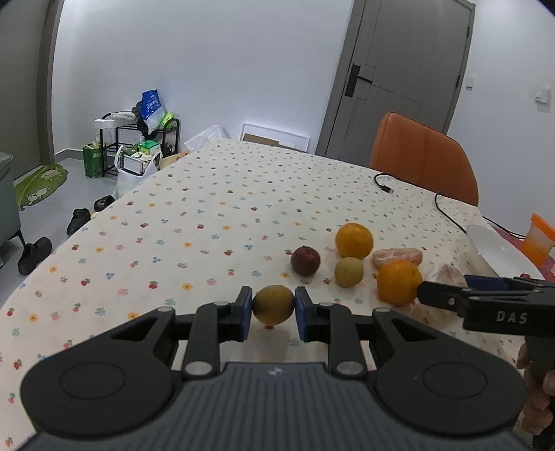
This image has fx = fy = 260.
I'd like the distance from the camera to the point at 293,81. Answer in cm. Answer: 148 cm
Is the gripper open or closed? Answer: The gripper is closed around a small round object.
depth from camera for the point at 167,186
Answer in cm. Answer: 30 cm
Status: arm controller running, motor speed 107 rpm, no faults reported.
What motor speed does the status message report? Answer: 107 rpm
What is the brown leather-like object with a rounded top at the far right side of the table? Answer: A chair back
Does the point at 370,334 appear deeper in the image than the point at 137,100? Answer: nope
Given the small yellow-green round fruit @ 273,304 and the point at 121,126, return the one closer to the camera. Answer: the small yellow-green round fruit @ 273,304
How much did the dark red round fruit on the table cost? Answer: I can't tell what it cost from the photo.
